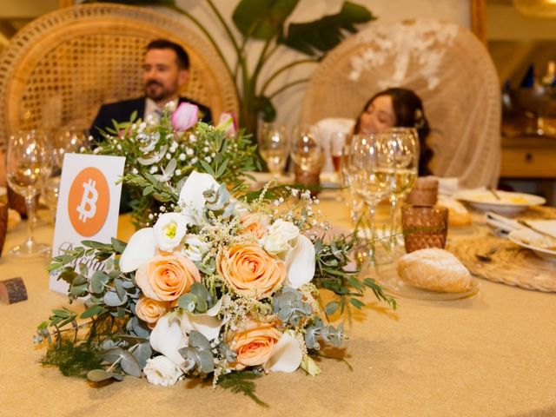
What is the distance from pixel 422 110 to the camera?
2896 millimetres

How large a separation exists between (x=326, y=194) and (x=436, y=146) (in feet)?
4.69

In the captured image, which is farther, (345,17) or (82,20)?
(345,17)

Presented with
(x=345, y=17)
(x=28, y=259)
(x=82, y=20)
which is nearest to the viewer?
(x=28, y=259)

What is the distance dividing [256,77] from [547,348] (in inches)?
116

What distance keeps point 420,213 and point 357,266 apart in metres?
0.39

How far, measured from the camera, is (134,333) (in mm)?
720

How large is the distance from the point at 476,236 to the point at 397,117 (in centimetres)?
142

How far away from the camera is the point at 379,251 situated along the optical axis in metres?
1.28

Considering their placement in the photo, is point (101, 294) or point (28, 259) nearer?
point (101, 294)

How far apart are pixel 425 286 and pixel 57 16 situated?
2.47m

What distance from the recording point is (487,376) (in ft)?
2.34

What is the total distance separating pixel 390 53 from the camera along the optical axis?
332 centimetres

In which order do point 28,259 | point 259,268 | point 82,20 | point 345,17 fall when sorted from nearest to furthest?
point 259,268 → point 28,259 → point 82,20 → point 345,17

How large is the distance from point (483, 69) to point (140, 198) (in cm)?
238

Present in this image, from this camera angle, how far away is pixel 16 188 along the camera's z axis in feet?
4.30

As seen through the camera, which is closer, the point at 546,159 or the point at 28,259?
the point at 28,259

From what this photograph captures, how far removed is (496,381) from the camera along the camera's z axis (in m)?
0.70

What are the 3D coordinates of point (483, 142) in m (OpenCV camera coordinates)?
(0.98, -0.31, 3.08)

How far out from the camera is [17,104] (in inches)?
110

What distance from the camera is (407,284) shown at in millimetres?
1028

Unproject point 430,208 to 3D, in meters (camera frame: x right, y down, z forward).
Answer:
(0.29, 0.00, 1.22)

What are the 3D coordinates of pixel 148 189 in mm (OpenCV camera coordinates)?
(-150, -22, 747)
